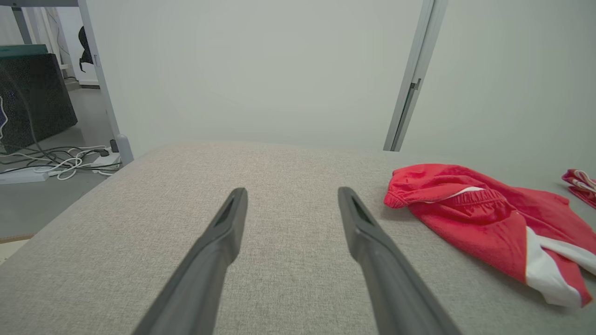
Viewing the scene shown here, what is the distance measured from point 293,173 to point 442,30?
67.9 centimetres

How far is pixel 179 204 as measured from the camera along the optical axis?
0.987 feet

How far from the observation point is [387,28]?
2.158 feet

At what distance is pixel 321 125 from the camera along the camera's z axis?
0.812 metres

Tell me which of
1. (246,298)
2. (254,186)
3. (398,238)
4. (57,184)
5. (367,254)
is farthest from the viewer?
(57,184)

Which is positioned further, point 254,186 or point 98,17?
point 98,17

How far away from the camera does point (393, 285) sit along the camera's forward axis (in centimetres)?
6.5

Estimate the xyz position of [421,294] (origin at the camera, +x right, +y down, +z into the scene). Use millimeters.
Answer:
(34, 32, 61)

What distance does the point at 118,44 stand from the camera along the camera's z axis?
69.1 cm

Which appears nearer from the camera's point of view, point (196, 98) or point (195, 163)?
point (195, 163)

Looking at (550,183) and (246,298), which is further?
(550,183)

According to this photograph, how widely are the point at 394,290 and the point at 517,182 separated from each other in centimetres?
53.3

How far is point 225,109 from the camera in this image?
0.791 meters

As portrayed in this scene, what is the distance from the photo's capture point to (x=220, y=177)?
36.6 centimetres

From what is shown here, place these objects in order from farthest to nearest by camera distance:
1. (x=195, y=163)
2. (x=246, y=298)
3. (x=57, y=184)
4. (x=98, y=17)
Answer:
(x=57, y=184) > (x=98, y=17) > (x=195, y=163) > (x=246, y=298)

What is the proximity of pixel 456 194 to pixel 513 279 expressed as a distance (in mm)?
105

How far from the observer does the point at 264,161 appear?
1.411ft

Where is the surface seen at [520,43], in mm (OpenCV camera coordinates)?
(686, -418, 657)

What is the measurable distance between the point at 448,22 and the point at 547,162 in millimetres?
668

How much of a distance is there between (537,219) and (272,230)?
0.323 meters

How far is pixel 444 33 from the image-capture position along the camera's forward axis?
2.180 ft

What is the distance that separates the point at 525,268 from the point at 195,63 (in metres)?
0.878

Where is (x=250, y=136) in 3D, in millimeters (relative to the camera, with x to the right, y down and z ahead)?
(-175, -154, 834)
